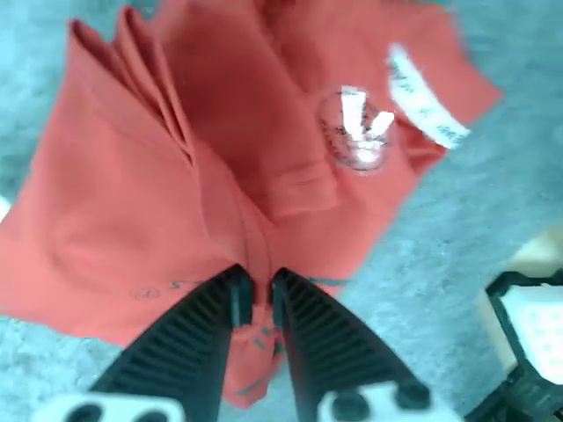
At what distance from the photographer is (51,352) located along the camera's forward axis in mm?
219

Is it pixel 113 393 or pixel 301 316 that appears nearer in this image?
pixel 113 393

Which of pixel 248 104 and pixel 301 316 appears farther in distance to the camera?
pixel 248 104

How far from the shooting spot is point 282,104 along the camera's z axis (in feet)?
0.472

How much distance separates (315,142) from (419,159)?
0.044 m

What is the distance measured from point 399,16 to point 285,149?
5.8 centimetres

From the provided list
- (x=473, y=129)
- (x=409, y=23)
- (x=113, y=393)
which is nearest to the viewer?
(x=113, y=393)

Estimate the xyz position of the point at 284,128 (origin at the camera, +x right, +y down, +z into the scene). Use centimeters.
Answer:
(0.2, -3.1, 14.5)

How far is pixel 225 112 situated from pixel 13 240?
9.6cm

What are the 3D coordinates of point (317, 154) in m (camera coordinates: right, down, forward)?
(0.014, -0.022, 0.150)

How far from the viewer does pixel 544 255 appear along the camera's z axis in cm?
19.5

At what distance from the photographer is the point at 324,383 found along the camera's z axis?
8.2 centimetres

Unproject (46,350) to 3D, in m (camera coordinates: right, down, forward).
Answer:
(-0.128, 0.076, 0.218)

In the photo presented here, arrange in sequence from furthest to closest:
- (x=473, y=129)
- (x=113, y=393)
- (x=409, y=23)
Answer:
(x=473, y=129)
(x=409, y=23)
(x=113, y=393)

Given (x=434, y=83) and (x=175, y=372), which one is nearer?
(x=175, y=372)

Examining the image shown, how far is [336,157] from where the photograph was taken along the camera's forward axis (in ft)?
0.503

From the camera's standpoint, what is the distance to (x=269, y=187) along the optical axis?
153 mm

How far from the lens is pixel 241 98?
14.1 cm

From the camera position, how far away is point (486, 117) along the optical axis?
0.548 feet

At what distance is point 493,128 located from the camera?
169 millimetres

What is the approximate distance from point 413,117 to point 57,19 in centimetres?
14.1
